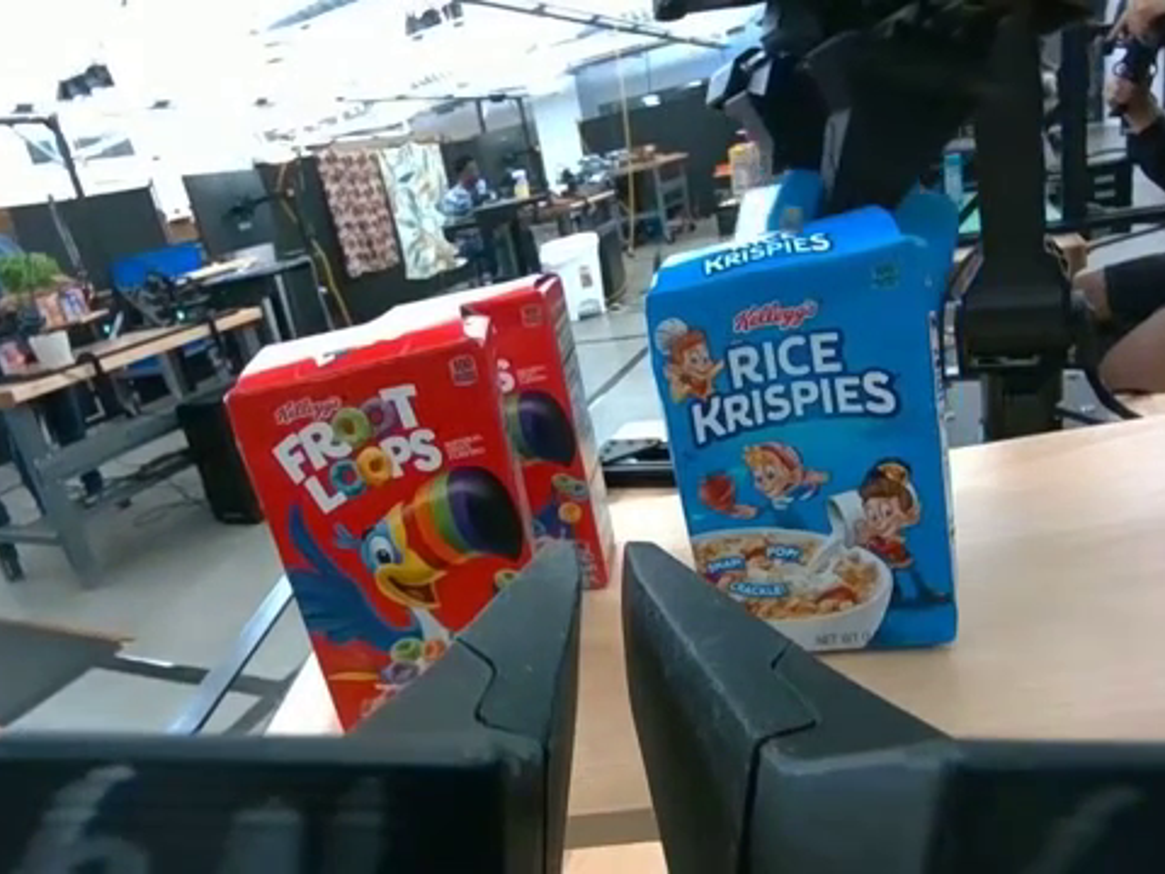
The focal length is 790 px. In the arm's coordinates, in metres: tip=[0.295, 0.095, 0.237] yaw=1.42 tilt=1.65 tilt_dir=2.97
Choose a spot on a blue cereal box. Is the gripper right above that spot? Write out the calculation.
Blue cereal box: at (792, 326)
Where the gripper would land: below the image
Offset right in the image ≈ 0.062 m
Offset up in the image ≈ 0.113 m
Image right, in the arm's axes = (cos(yaw), sin(yaw)) = (cos(1.42), sin(1.42)) = (0.150, 0.989)
Image up, in the arm's axes = (-sin(yaw), cos(yaw)) = (-0.989, 0.150)
Move = offset right × image right + offset up × image up = 0.062 × (0.150, 0.989) + 0.113 × (-0.989, 0.150) = (-0.102, 0.078) m
Goal = tip + move = (0.295, 0.095) + (-0.102, 0.078) = (0.193, 0.173) m
Distance to move = √((-0.102)² + 0.078²) = 0.128 m
Lined up (within 0.02 m)? 0.128 ≥ 0.02, so no
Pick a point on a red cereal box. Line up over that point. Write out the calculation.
Red cereal box: at (372, 440)
Where the gripper would land: below the image
Offset right in the image ≈ -0.057 m
Offset up in the image ≈ 0.108 m
Image right, in the arm's axes = (cos(yaw), sin(yaw)) = (cos(1.42), sin(1.42)) = (0.150, 0.989)
Image up, in the arm's axes = (-sin(yaw), cos(yaw)) = (-0.989, 0.150)
Move = offset right × image right + offset up × image up = -0.057 × (0.150, 0.989) + 0.108 × (-0.989, 0.150) = (-0.115, -0.040) m
Goal = tip + move = (0.295, 0.095) + (-0.115, -0.040) = (0.180, 0.055) m
Distance to move = √((-0.115)² + (-0.040)²) = 0.122 m
Already lined up (within 0.02 m)? 0.122 ≥ 0.02, so no
